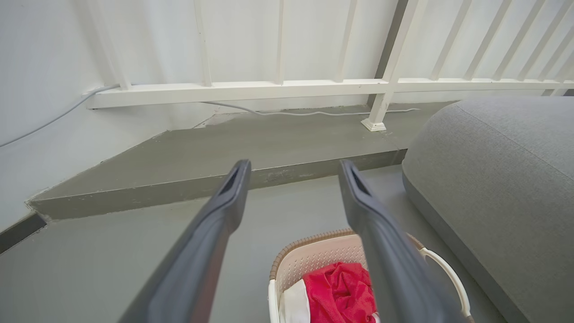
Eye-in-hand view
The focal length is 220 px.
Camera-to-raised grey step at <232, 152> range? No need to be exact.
The depth is 66 cm.
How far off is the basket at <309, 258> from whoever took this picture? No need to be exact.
The depth is 39 cm.
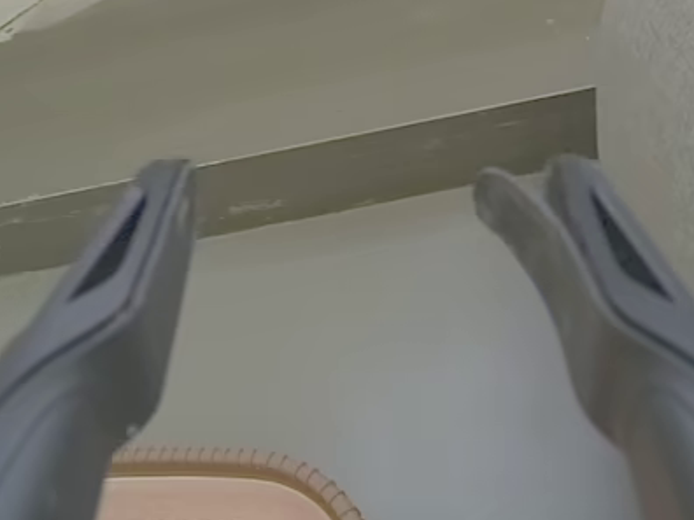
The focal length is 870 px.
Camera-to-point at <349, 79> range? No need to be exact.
The depth is 65 cm.
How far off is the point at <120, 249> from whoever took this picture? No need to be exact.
The depth is 10 cm.
